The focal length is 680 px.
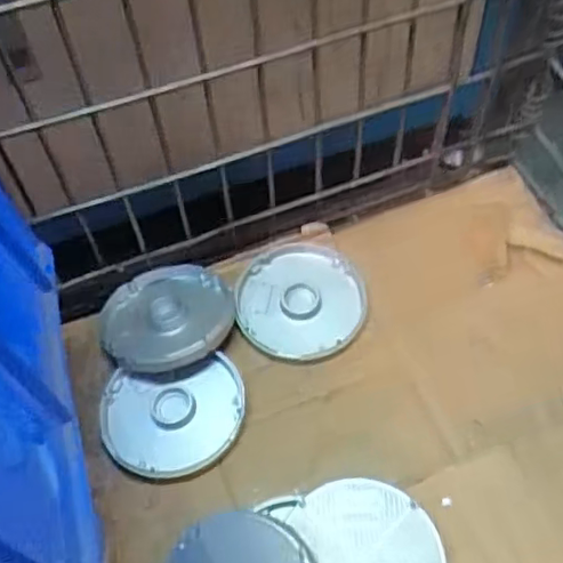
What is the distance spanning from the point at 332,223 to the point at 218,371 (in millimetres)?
255

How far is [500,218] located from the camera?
792mm

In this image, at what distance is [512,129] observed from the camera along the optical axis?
0.830 m

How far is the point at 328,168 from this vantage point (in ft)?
3.030

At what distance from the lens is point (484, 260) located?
0.763 m

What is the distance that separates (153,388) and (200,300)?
0.113 meters

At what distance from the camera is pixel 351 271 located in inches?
29.48

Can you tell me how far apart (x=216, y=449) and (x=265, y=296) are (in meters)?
0.181

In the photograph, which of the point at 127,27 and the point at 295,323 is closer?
the point at 127,27

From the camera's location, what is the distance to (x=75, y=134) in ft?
2.237

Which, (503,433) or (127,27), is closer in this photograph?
(127,27)

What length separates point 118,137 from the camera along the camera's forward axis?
71.5 centimetres

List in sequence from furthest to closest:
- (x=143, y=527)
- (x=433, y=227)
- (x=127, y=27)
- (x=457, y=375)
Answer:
(x=433, y=227)
(x=457, y=375)
(x=143, y=527)
(x=127, y=27)

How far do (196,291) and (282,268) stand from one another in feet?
0.324

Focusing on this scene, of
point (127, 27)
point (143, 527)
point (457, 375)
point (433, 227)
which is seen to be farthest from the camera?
point (433, 227)

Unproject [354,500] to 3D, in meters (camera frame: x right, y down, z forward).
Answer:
(0.063, 0.189, 0.584)

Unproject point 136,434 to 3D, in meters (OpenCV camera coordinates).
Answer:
(-0.141, 0.148, 0.661)

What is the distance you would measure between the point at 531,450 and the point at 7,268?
0.479 meters

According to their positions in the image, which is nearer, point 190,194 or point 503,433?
point 503,433

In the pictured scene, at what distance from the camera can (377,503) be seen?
0.580 metres

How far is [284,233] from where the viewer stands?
80.6 centimetres

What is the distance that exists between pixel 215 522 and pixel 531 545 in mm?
277

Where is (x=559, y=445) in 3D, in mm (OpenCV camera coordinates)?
(259, 154, 628)
